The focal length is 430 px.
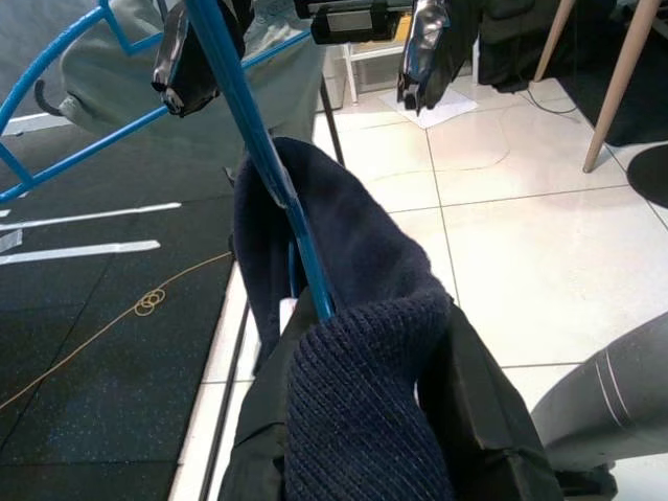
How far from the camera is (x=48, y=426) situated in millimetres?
922

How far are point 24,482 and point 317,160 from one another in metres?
1.06

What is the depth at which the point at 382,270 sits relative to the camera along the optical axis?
0.09 meters

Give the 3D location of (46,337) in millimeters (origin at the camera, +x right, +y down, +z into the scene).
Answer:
(-754, 228, 1107)

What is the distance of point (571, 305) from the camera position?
947 mm

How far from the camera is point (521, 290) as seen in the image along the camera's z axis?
1006 mm

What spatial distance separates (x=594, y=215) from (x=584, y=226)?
4.6cm

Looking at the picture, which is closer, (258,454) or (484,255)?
(258,454)

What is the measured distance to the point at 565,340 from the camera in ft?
2.92

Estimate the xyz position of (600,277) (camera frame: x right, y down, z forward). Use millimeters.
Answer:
(627, 64, 981)

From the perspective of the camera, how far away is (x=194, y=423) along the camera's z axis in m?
0.88

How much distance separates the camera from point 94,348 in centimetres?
105.2

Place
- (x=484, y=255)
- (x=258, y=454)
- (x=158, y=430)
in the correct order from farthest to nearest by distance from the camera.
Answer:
1. (x=484, y=255)
2. (x=158, y=430)
3. (x=258, y=454)

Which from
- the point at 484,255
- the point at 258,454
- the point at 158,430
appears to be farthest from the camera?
the point at 484,255

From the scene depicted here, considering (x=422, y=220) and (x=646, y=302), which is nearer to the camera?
(x=646, y=302)

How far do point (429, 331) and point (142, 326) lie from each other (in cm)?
114.8

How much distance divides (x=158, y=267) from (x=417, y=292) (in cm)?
127.8

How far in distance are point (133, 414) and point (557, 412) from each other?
835mm

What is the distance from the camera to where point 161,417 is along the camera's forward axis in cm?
89.0

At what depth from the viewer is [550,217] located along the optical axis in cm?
114.5

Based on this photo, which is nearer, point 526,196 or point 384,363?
point 384,363

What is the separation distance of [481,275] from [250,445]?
3.522 ft

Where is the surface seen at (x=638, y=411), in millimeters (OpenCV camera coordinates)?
(249, 132, 341)
